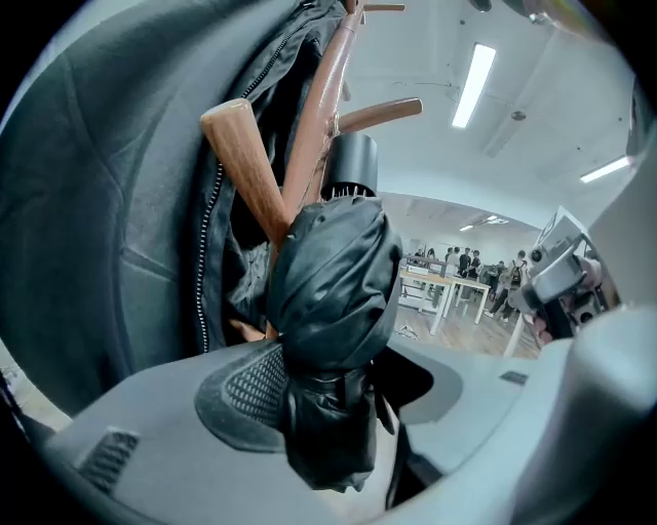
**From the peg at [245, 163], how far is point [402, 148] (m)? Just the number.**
3.562

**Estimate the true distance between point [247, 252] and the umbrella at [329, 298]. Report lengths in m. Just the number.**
0.107

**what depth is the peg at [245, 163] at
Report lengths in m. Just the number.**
0.049

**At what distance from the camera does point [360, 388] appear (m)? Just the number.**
0.085

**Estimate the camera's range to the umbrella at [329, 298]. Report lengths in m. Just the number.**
0.076

